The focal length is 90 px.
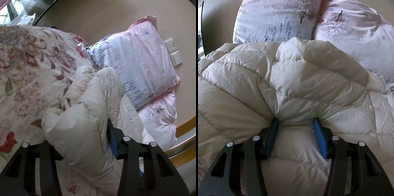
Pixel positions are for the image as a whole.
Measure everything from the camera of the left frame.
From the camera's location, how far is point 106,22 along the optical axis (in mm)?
413

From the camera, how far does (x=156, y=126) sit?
0.46m

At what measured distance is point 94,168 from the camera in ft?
0.26

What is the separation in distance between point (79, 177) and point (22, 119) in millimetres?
128

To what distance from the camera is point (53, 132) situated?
65 millimetres

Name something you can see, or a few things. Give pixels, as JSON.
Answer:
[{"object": "floral quilt", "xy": [7, 75]}]

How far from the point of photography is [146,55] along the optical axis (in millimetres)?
350

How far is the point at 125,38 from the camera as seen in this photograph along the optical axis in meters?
0.33

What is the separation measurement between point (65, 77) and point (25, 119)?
0.13 meters

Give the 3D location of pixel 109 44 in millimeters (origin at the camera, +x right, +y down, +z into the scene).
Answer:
(52, -228, 350)

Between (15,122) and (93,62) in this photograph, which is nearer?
(15,122)

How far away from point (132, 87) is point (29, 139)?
0.41 m

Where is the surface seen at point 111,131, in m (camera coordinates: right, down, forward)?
(0.015, 0.036, 0.095)

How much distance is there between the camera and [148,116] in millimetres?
450

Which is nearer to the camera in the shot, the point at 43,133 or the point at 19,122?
the point at 19,122

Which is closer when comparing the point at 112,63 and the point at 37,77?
the point at 37,77

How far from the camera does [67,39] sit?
10.80 inches
